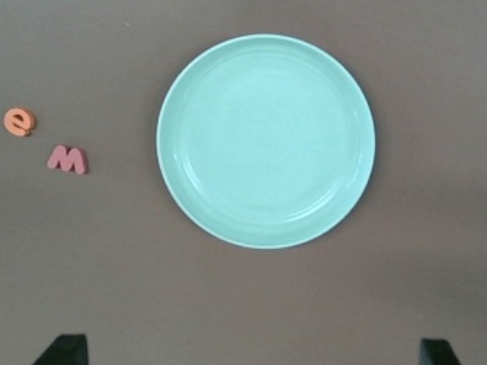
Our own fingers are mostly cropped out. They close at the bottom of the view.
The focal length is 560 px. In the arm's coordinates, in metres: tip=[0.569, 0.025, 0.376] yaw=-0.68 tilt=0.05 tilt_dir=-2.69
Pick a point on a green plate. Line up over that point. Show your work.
Green plate: pixel (265, 141)
Going straight down, the gripper lands at: (288, 146)
Offset right in the picture ≈ -0.022 m
Offset up in the picture ≈ 0.005 m
Picture right, in the arm's axes = (cos(yaw), sin(yaw)) = (cos(-0.68), sin(-0.68)) = (0.778, -0.629)
Picture up, in the arm's axes = (-sin(yaw), cos(yaw)) = (0.629, 0.778)
Move = offset right · picture right + offset up · picture up = -0.022 · (0.778, -0.629) + 0.005 · (0.629, 0.778) = (-0.014, 0.018) m
New position = tip + move = (0.569, 0.025) + (-0.014, 0.018) = (0.555, 0.043) m
Distance to move = √((-0.014)² + 0.018²) = 0.023 m
Lined up to begin with (within 0.02 m)? 0.023 ≥ 0.02, so no
